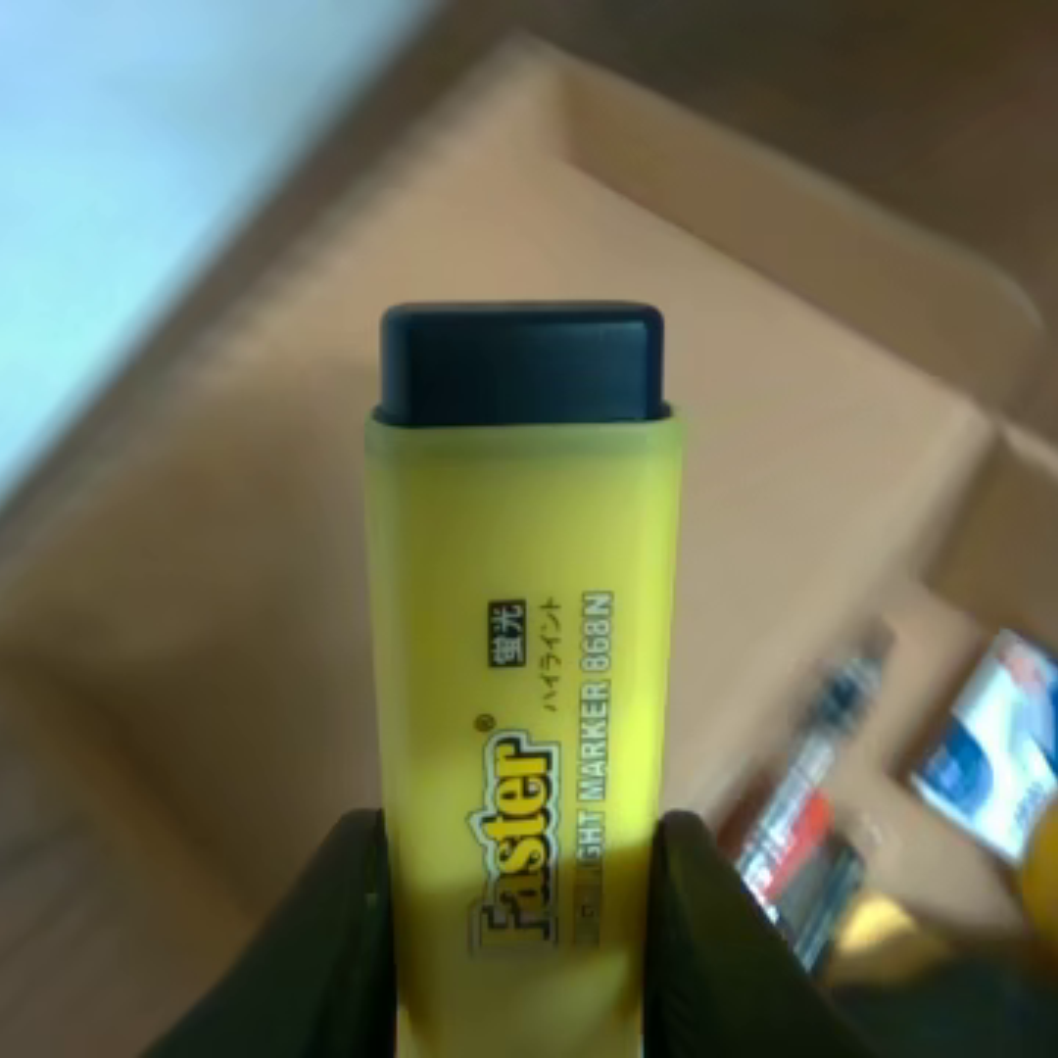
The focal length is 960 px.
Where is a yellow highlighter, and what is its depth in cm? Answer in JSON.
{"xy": [521, 427], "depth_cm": 7.1}
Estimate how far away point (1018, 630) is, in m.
0.27
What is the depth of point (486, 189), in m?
0.26
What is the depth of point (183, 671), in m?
0.23
